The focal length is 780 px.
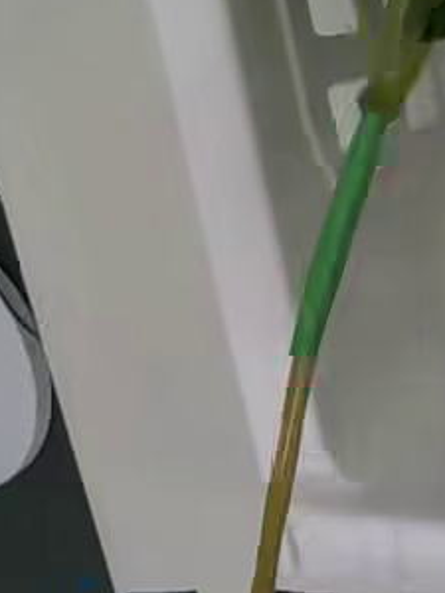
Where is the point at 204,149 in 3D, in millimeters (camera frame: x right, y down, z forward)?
(-3, -28, 147)

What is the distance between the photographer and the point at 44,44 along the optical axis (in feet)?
0.986

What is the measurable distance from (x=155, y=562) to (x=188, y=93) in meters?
0.267

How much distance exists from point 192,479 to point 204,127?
0.216 m

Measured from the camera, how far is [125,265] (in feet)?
1.034

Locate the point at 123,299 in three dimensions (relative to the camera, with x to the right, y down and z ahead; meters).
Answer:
(-0.040, 0.001, 0.322)

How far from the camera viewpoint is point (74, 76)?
0.978ft

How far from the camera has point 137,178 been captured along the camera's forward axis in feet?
0.979

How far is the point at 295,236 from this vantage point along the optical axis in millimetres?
150

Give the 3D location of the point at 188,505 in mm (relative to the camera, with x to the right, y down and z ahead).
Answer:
(-14, 88, 338)

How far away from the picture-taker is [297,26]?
6.11 inches

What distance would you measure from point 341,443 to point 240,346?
2.8 cm

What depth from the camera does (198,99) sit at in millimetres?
144

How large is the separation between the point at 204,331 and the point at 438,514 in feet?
0.574

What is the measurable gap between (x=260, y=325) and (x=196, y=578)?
226 millimetres

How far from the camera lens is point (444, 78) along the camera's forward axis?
219 millimetres

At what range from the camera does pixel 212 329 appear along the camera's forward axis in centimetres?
30.3

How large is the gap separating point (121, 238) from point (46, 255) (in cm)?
4.3
